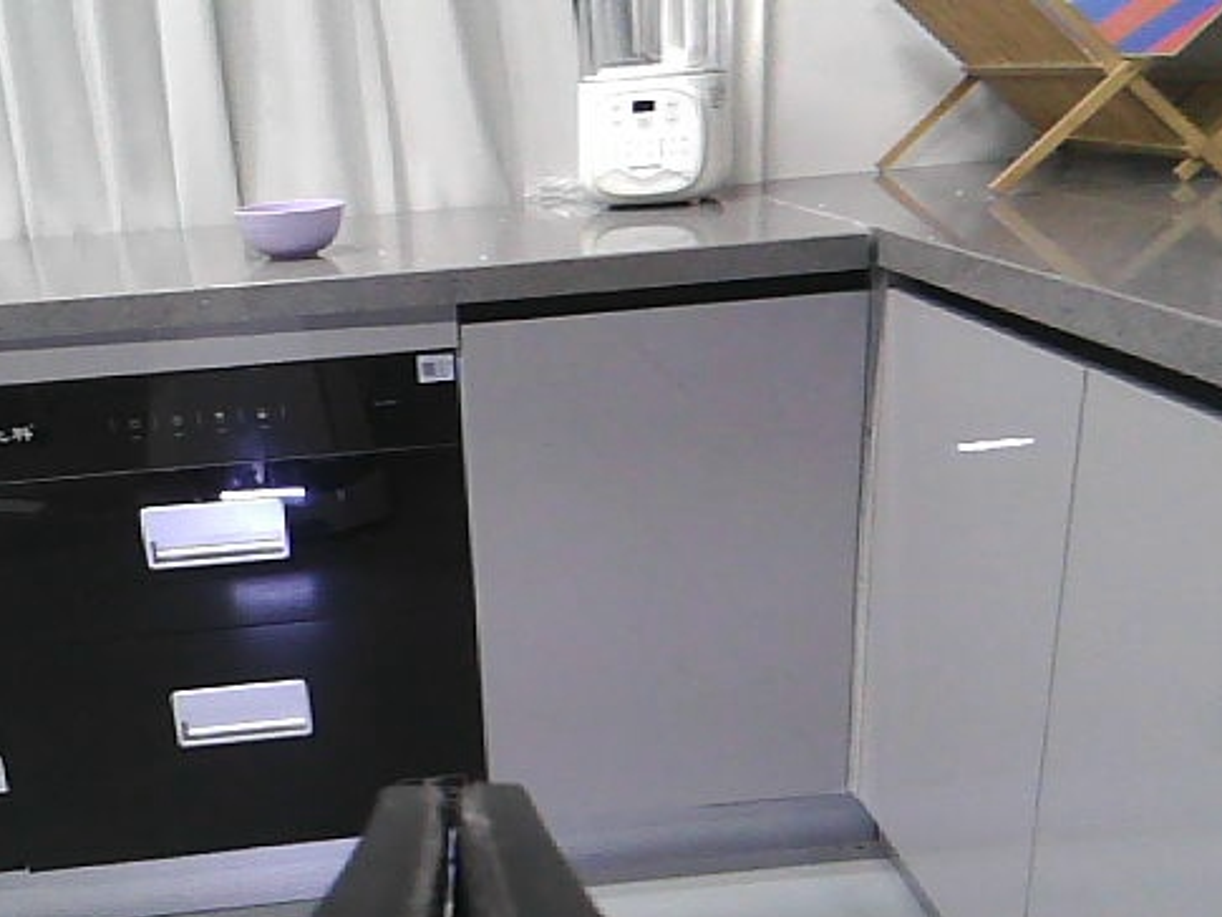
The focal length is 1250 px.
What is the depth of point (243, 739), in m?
1.54
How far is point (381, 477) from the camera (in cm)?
142.9
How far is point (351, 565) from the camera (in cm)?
146.7
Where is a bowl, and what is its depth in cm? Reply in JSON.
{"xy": [296, 227], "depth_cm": 143.5}
